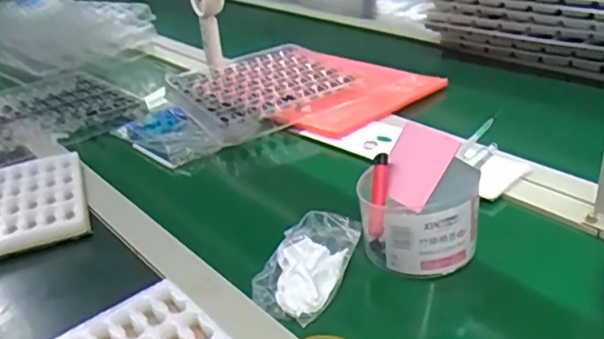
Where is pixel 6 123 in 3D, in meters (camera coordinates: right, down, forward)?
(-0.442, -0.069, 0.905)

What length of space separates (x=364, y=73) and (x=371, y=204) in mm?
397

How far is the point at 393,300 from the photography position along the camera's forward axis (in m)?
0.611

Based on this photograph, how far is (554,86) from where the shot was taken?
0.995 meters

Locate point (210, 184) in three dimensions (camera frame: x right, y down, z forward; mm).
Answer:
(-172, 28, 1143)

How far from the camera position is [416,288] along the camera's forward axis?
602 millimetres

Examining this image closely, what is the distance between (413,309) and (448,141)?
0.183 meters

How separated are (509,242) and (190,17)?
0.843 m

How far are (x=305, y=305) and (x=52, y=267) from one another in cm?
29.5

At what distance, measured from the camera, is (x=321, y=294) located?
21.08 inches

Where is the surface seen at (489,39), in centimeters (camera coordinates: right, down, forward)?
(31.7, -22.1, 102.5)

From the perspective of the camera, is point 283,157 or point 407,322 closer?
point 407,322

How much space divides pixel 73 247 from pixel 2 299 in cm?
9.4

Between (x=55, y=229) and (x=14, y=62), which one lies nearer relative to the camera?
(x=55, y=229)

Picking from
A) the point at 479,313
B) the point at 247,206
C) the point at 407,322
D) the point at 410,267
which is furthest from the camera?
the point at 247,206

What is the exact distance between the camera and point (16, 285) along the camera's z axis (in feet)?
2.003

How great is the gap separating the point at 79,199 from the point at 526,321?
0.532 meters

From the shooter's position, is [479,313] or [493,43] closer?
[479,313]

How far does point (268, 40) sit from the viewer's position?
108.0 centimetres

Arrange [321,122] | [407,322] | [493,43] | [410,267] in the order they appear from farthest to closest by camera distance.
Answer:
[493,43], [321,122], [407,322], [410,267]

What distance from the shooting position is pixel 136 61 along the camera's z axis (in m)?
1.165

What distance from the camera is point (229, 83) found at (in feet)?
3.057

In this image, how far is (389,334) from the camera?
0.622 m
